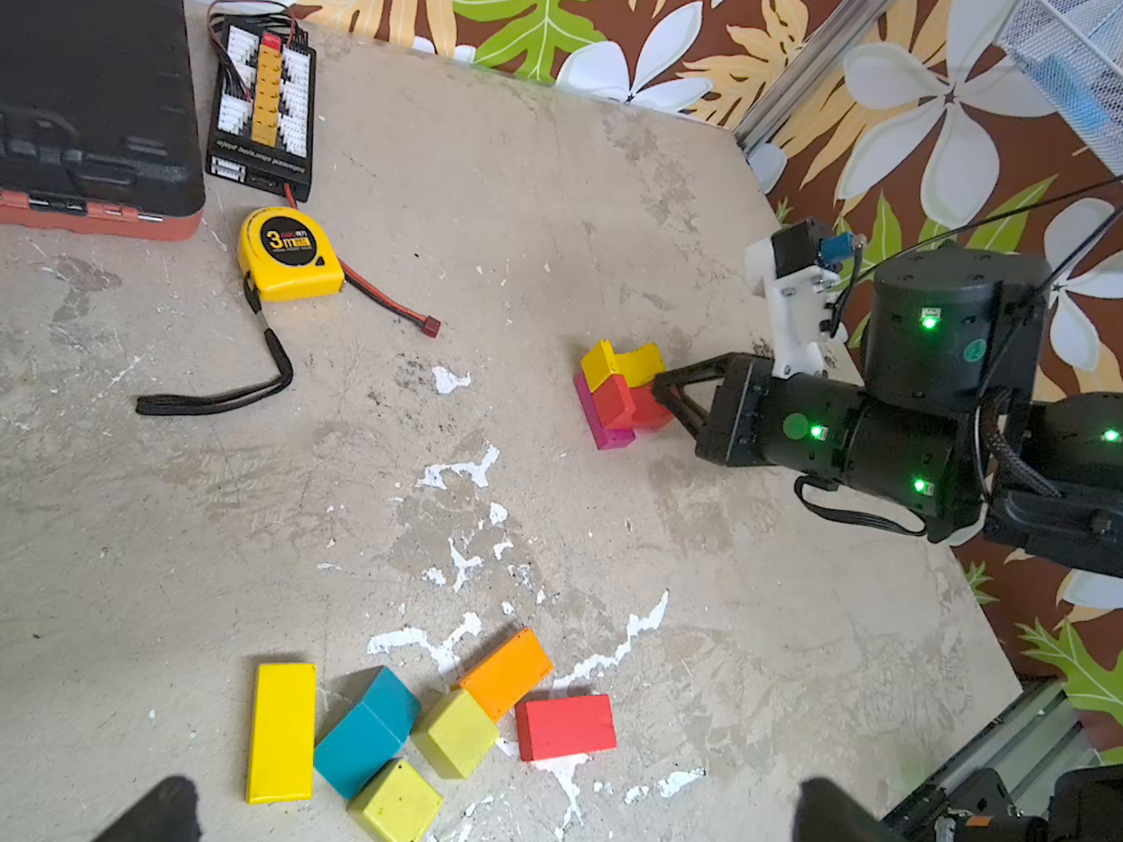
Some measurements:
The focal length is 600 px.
Q1. If a tracker's offset is estimated x minus true x (rightward positive), and it put the estimate on the yellow brick at (281, 752) when the truth was the orange brick at (520, 666), is the offset positive or negative?
A1. negative

Q2. If something is placed just right of the yellow brick at (281, 752) in the picture, is it on the side of the yellow brick at (281, 752) that faces the orange brick at (520, 666)?
A2. yes

